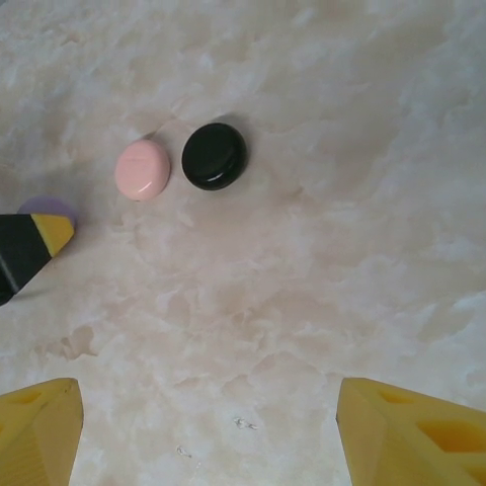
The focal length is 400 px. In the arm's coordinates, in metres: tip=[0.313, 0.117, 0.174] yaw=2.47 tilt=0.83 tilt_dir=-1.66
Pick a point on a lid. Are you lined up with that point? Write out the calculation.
Lid: pixel (215, 152)
Spot straight below the gripper: (353, 357)
Gap right in the image ≈ -0.077 m
Gap up in the image ≈ 0.138 m
Image right, in the arm's axes = (cos(yaw), sin(yaw)) = (cos(2.47), sin(2.47)) = (-0.783, 0.622)
Image up, in the arm's axes = (-sin(yaw), cos(yaw)) = (-0.622, -0.783)
Move = gap right × image right + gap up × image up = -0.077 × (-0.783, 0.622) + 0.138 × (-0.622, -0.783) = (-0.026, -0.156) m
Goal = tip + move = (0.313, 0.117) + (-0.026, -0.156) = (0.287, -0.039) m
Length of the move = √((-0.026)² + (-0.156)²) = 0.158 m
Lined up (within 0.02 m)? 0.158 ≥ 0.02, so no
